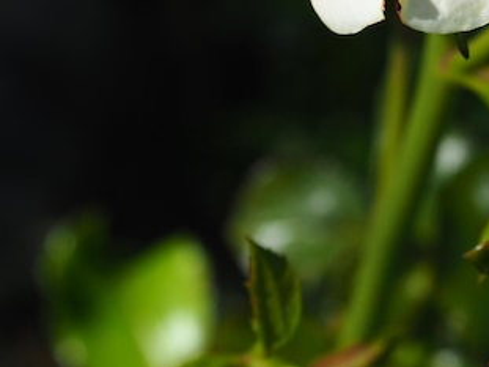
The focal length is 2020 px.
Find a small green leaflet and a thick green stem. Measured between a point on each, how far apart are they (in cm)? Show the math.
Small green leaflet: pixel (272, 296), depth ≈ 32.4 cm
Thick green stem: pixel (409, 170), depth ≈ 34.6 cm
Difference across the image ≈ 2.8 cm
Depth difference = 34.6 - 32.4 = 2.2 cm
Distance = sqrt(difference across the image^2 + depth difference^2) = sqrt(2.8^2 + 2.2^2) = 3.6 cm
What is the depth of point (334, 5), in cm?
27.4
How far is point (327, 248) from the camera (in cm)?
45.7
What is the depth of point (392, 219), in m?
0.354
